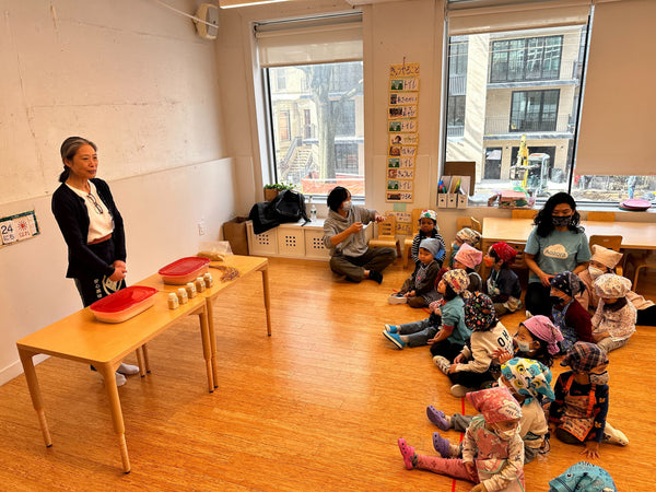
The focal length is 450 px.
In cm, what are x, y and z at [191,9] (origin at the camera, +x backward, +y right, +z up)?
(-541, -162, 282)

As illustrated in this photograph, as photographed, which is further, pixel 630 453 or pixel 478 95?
pixel 478 95

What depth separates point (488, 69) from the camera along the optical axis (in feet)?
17.1

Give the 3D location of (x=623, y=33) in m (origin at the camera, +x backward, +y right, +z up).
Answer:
(-4.51, 2.93, 2.11)

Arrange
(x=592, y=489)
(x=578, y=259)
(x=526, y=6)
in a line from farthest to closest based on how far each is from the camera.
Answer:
(x=526, y=6) > (x=578, y=259) > (x=592, y=489)

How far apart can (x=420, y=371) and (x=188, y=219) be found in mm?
3313

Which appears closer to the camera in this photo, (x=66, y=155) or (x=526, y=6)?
(x=66, y=155)

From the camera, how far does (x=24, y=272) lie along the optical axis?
348 centimetres

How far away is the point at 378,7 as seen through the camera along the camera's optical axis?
5.11m

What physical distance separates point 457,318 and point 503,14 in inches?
135

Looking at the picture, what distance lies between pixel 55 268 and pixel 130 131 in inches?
63.8

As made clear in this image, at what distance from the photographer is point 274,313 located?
14.6 ft

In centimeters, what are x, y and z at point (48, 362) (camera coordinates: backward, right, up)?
(-369, -226, -94)

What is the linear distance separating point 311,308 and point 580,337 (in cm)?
234

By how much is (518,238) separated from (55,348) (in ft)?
12.8

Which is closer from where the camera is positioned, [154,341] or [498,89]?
[154,341]

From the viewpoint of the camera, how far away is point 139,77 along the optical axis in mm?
4672

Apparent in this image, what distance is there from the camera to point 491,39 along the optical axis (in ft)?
16.7

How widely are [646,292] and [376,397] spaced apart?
3280 millimetres

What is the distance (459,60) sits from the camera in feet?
17.3

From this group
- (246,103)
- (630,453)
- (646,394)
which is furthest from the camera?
(246,103)

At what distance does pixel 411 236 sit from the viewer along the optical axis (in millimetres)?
5555

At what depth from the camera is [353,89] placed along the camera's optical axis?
5.82 metres
